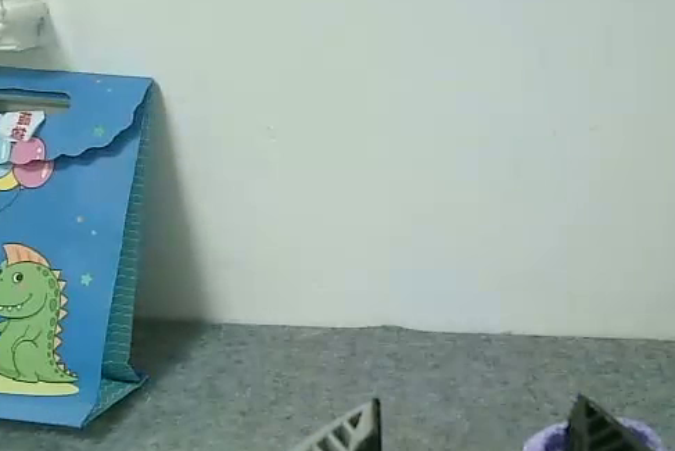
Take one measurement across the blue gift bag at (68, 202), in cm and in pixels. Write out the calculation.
True size ≈ 25.5 cm
Edge pixels: (62, 424), (72, 72)
Size in pixels = √((72 − 62)² + (424 − 72)²) = 352 px
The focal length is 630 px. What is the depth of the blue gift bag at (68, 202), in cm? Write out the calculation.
Distance from the camera = focal length × true size ÷ size in pixels = 630 × 25.5 ÷ 352 = 45.6 cm
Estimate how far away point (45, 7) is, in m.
0.447
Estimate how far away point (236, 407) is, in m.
0.472
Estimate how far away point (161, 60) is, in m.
0.463
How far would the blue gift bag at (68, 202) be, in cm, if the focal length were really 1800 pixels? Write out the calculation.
Distance from the camera = focal length × true size ÷ size in pixels = 1800 × 25.5 ÷ 352 = 130.4 cm
